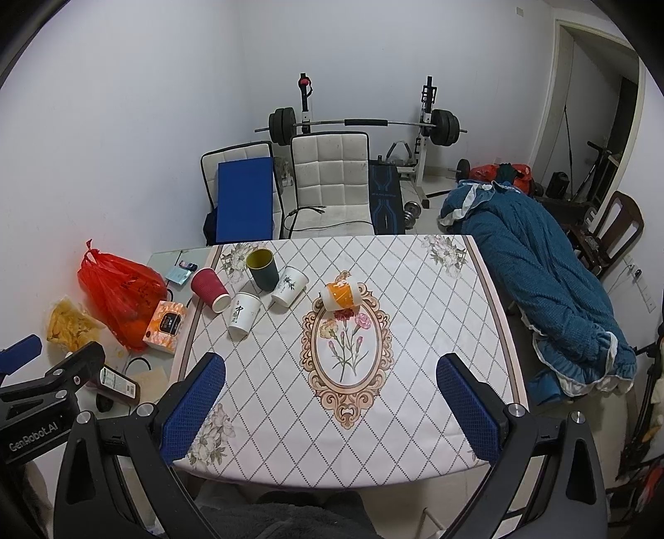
Query: distance point (335, 332) and point (462, 329)
[cm]
Result: 32.9 centimeters
Query: distance point (301, 421) and point (444, 177)
[cm]
Result: 278.1 centimeters
Query: distance point (451, 207) and point (500, 314)
[cm]
Result: 135.5 centimeters
Query: Now determine: point (462, 329) or point (301, 421), which is farther from the camera?
Result: point (462, 329)
Query: What is the depth value of point (335, 332)? [cm]
Result: 60.4 centimeters
Query: Is the camera more than 300 centimeters away from point (451, 207)? (yes/no)
Result: no
